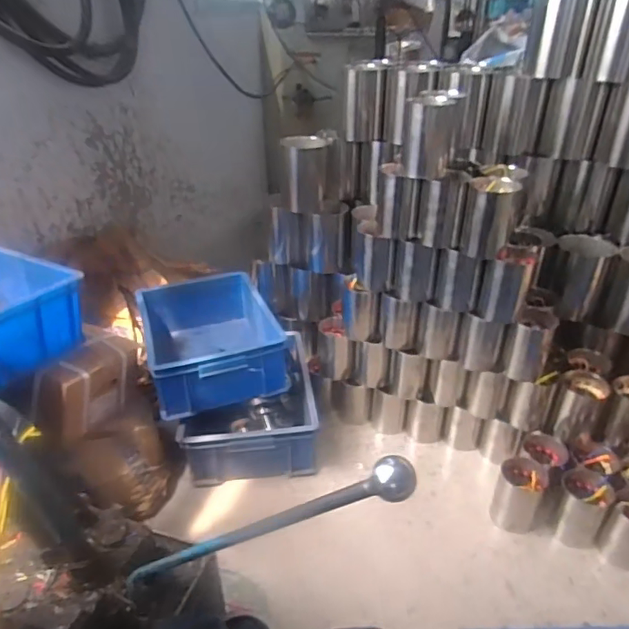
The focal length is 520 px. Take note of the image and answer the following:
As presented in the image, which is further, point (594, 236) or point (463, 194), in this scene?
point (594, 236)

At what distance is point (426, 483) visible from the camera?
3.574ft

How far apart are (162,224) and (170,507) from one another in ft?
3.117

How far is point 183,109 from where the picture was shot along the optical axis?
5.473ft

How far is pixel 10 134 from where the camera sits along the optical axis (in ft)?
3.714

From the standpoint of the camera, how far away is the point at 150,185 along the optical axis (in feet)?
5.258

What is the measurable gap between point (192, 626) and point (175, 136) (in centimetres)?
145.0

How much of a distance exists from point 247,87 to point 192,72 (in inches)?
20.11

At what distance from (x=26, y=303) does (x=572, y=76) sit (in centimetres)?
107.3

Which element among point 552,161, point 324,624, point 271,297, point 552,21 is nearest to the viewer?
point 324,624

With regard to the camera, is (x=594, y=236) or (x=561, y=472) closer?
(x=561, y=472)

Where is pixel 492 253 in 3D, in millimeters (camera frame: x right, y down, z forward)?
(326, -111, 942)

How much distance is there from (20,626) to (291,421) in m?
0.719

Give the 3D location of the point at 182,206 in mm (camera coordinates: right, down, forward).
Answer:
(-449, -367, 1767)

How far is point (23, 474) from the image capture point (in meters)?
0.502

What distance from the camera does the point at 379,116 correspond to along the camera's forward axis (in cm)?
118.8

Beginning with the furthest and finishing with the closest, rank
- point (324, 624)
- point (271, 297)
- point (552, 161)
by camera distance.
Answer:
point (271, 297) → point (552, 161) → point (324, 624)

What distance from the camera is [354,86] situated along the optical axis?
1.168 metres

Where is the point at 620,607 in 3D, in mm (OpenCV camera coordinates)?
(530, 507, 879)

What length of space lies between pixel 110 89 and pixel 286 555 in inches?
47.69

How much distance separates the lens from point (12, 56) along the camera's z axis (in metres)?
1.094

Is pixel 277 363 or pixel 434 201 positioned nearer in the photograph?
pixel 434 201

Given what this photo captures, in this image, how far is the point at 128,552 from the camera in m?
0.614
